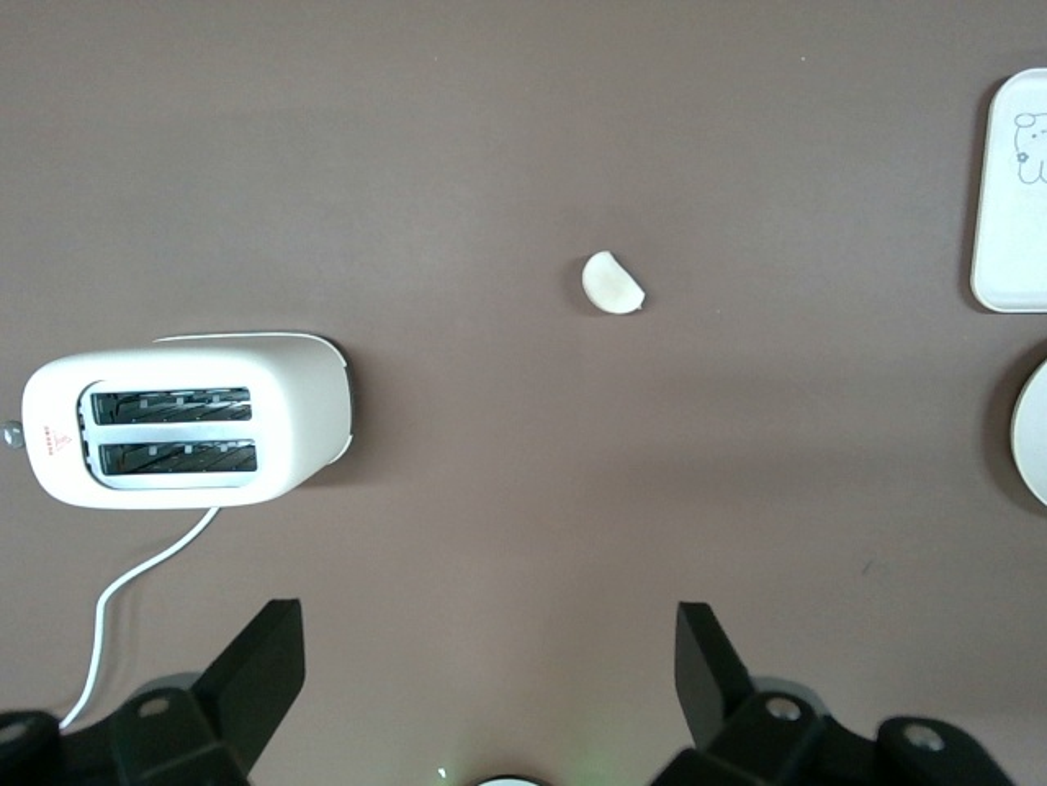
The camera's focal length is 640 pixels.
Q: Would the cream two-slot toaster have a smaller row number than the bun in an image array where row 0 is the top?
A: no
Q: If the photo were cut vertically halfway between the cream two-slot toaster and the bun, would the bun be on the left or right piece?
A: right
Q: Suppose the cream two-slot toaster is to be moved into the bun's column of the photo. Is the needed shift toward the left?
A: no
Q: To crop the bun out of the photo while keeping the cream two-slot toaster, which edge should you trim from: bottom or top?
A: top
